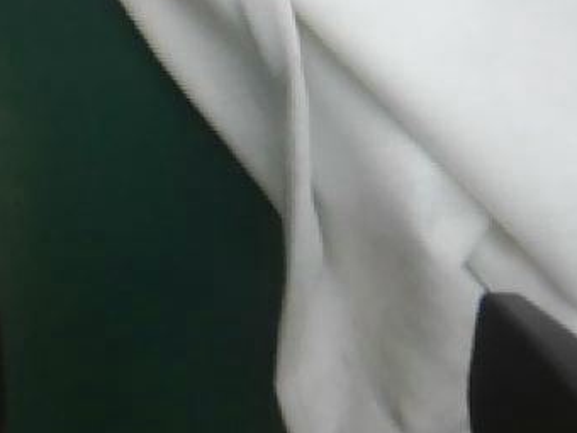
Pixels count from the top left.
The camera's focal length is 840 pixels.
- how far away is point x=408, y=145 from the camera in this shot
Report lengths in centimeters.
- 16.8 cm.
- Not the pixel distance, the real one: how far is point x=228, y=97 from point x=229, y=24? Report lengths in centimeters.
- 1.6 cm.
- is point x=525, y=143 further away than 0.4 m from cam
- Nope.
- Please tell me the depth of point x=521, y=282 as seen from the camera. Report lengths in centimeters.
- 18.0 cm.
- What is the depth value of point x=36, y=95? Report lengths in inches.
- 6.6 in.
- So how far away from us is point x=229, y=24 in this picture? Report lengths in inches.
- 6.1 in.
